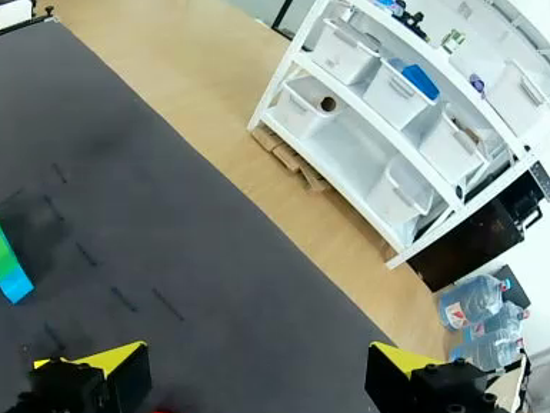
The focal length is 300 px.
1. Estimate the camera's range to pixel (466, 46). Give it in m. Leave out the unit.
1.15
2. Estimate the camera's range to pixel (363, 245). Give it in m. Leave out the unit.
1.52
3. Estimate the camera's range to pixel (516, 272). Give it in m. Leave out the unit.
1.37
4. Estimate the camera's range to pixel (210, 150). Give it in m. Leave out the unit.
1.47
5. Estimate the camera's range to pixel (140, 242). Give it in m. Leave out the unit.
0.32
